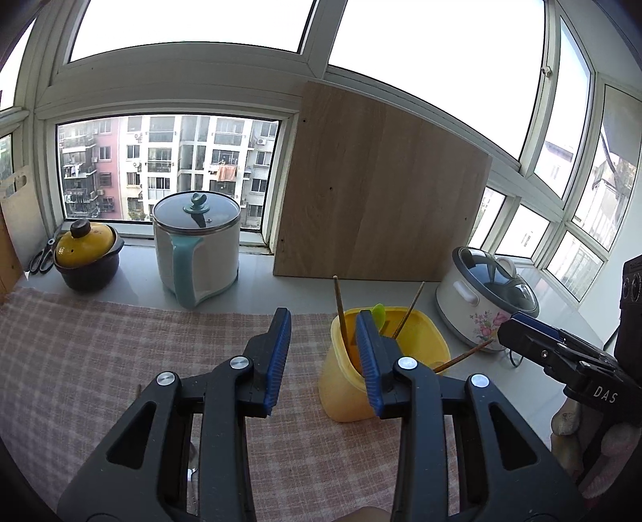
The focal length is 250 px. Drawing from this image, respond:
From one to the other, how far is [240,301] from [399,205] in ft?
1.302

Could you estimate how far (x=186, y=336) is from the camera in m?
0.339

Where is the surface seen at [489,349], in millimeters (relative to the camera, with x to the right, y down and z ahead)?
(375, 216, 429)

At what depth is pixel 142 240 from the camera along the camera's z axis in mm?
494

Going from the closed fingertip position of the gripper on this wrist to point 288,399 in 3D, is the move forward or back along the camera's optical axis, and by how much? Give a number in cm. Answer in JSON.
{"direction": "forward", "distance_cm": 17.3}

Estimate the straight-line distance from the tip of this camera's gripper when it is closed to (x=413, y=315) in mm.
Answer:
232

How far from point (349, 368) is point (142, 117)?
623mm

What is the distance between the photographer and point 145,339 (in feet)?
0.995

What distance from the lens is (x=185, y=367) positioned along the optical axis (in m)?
0.294

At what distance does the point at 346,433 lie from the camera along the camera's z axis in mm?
274

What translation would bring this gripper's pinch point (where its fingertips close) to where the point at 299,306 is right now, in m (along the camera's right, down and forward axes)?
(-0.044, 0.068, 0.346)

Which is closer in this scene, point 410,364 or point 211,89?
point 410,364

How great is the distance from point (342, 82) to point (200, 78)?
295 millimetres

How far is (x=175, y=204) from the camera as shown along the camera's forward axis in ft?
1.268

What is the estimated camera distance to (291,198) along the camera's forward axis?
1.544 ft

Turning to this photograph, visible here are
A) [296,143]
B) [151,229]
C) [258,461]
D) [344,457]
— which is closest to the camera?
[258,461]

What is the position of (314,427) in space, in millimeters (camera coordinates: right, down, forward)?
(-10, 235, 275)

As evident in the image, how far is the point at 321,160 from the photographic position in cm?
45.3

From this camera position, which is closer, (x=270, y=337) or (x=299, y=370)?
(x=270, y=337)

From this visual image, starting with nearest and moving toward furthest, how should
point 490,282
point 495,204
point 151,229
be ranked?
1. point 490,282
2. point 151,229
3. point 495,204

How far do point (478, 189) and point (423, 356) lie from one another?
52.4 centimetres

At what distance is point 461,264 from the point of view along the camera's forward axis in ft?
1.557

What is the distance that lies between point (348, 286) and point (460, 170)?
0.413 meters

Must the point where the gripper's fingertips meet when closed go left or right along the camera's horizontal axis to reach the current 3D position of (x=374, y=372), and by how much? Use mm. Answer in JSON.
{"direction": "right", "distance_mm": 18}

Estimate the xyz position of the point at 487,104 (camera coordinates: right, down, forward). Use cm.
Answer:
(54.4, -49.0, 56.4)

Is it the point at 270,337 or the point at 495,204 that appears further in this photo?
the point at 495,204

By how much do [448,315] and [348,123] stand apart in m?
0.459
